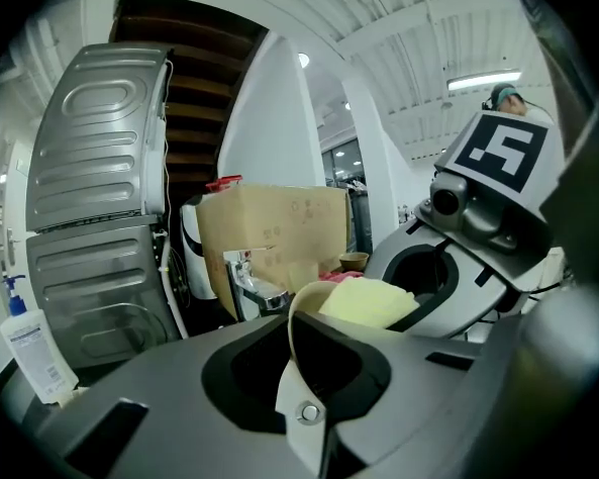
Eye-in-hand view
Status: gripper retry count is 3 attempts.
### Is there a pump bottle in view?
Yes, there is a pump bottle on the left.

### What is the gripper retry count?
3 attempts

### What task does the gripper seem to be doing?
Handling a pale yellow cloth

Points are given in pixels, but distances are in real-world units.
### what is distance between point <336, 331> and point <226, 157>
2.094 m

### Say the depth of the spot at <253, 284>.
0.252 m

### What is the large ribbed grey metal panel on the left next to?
It is next to the dark opening with wooden slats.

### Given 2.2 m, is point <365, 245> nearer the camera than that?
yes

### Between point <252, 173> and point <334, 199>, which is at greater depth?
point <252, 173>

